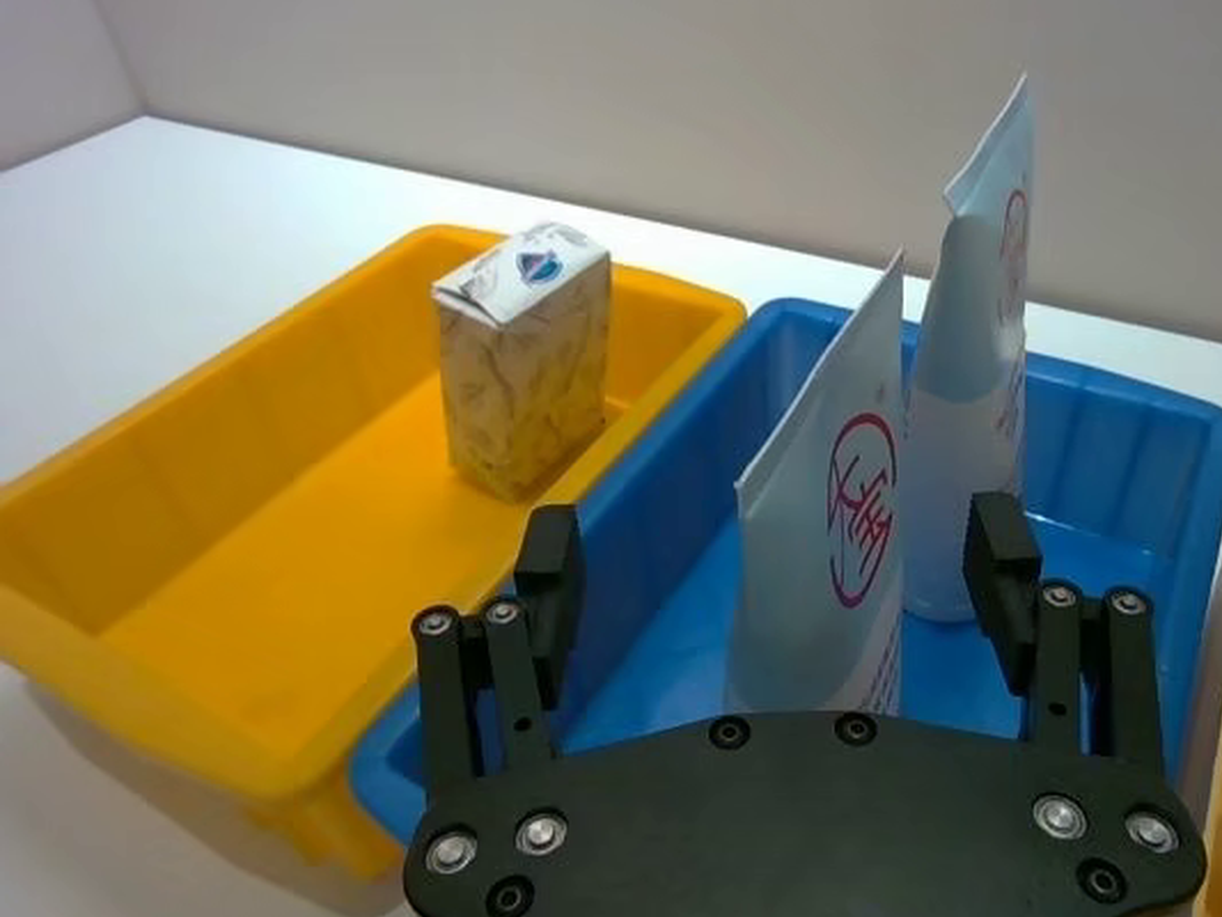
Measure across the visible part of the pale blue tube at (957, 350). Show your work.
Physical size ≈ 3.0 cm
Edge pixels: (916, 349), (1026, 353)
Apparent size = √((1026 − 916)² + (353 − 349)²) = 110 px
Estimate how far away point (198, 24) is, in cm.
63.8
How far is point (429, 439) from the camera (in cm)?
39.5
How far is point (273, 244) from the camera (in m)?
0.559
